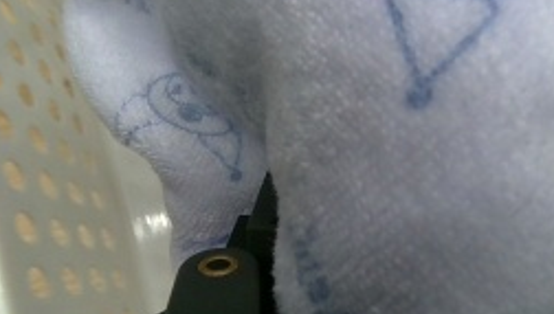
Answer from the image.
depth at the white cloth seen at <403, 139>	5.8 centimeters
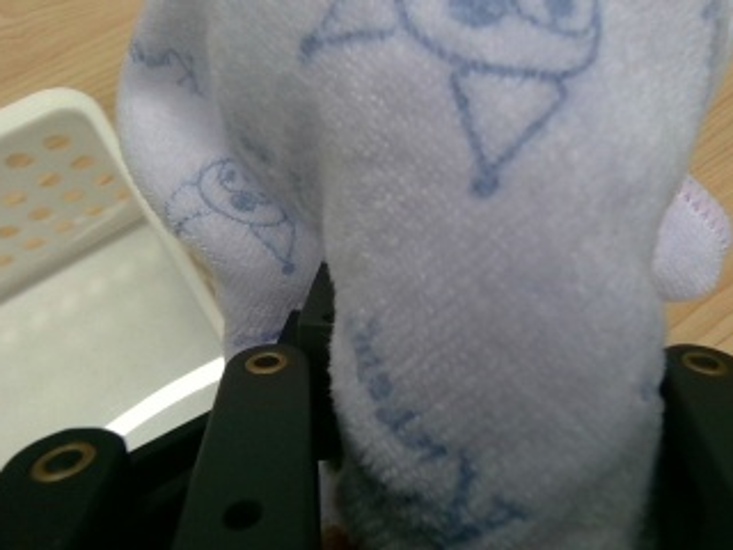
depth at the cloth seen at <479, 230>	5.8 centimeters
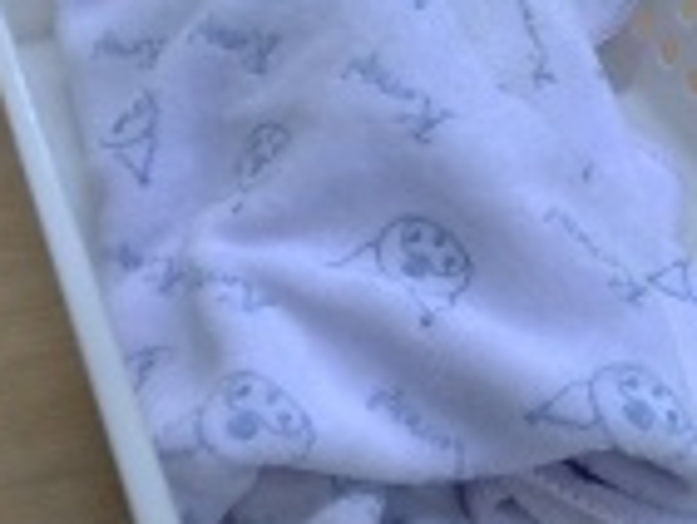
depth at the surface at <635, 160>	28.3 centimeters
